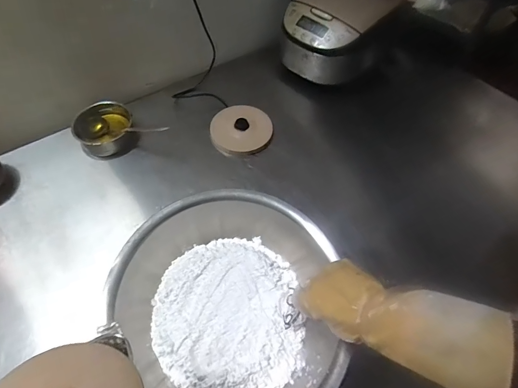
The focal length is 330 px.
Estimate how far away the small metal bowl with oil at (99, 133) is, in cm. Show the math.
Opposite edges: (72, 134), (134, 135)
Physical size: about 15.2 cm
Apparent size = sqrt((134 - 72)^2 + (135 - 134)^2) = 62 px
Distance = focal length * physical size / apparent size = 330 * 15.2 / 62 = 80.9 cm
